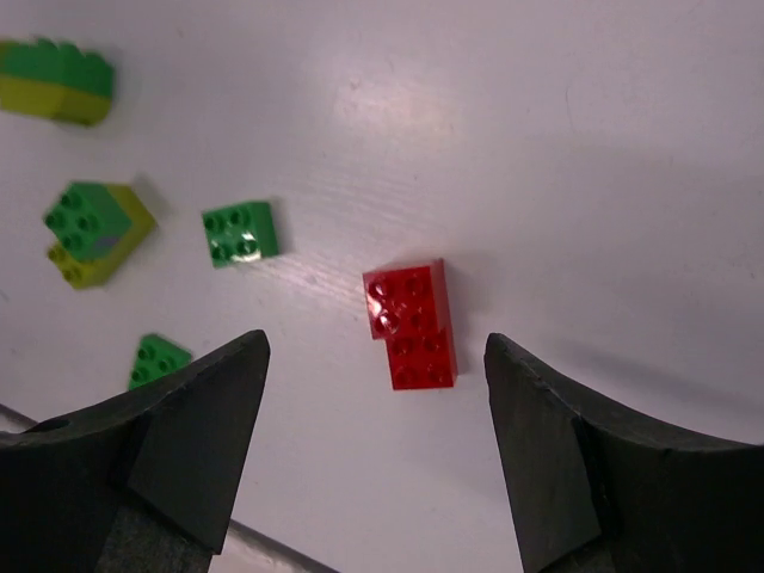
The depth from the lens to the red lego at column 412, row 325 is 8 inches.
